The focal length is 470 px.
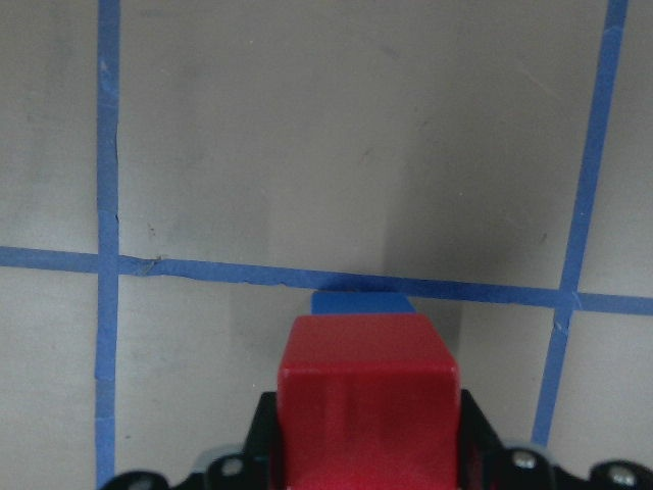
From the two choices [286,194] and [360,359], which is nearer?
[360,359]

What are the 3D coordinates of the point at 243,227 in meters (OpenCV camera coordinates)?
(-0.042, -0.009, 0.236)

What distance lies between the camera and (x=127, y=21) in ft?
0.710

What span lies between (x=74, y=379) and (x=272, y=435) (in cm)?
16.7

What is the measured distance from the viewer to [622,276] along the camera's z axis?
250 millimetres

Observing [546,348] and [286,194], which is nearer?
[286,194]

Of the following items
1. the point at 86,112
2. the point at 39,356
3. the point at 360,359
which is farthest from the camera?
the point at 39,356

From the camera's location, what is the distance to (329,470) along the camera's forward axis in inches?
5.23

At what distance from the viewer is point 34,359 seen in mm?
244

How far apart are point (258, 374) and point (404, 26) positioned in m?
0.188

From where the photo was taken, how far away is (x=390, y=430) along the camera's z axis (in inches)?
5.17

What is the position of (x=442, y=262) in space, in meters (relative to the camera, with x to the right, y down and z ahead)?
(0.058, 0.009, 0.244)

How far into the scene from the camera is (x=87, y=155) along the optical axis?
226mm

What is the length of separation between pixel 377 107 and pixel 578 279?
0.138 metres

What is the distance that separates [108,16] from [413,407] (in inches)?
8.32

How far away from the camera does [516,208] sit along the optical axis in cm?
24.0

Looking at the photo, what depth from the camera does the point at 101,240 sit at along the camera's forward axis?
0.768 ft

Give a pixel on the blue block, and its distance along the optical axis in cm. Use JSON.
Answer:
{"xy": [362, 304], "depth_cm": 22.2}
